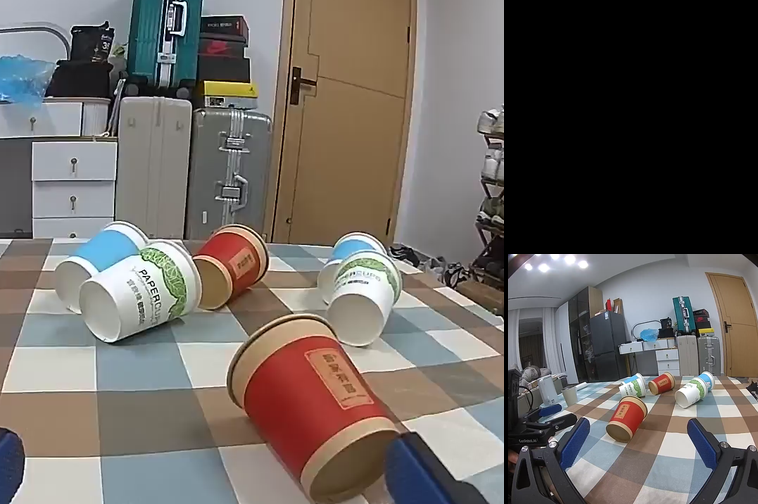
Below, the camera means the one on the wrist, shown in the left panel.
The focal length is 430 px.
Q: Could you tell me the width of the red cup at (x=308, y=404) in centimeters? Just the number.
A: 6.0
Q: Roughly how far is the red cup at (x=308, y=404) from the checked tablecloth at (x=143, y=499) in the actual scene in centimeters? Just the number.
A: 9.2
